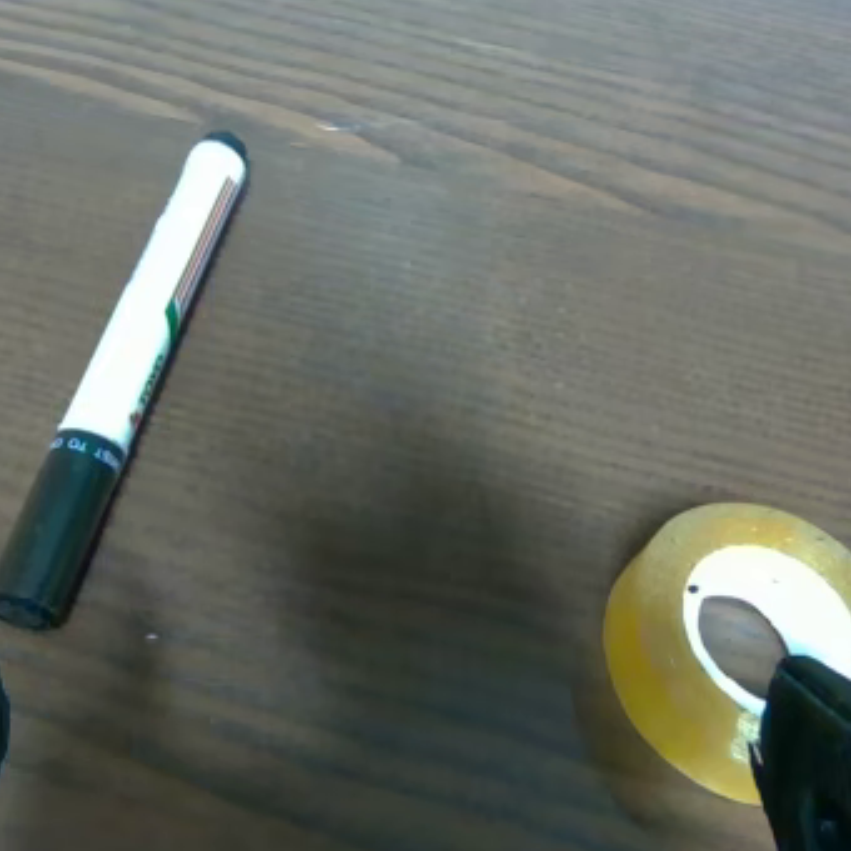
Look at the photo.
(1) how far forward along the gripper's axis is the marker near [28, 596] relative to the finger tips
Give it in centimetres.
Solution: 5.2 cm
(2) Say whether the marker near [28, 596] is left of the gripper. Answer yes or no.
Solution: Yes
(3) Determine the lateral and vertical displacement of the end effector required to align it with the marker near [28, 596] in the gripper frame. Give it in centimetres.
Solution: Left by 6.5 cm, then down by 2.8 cm
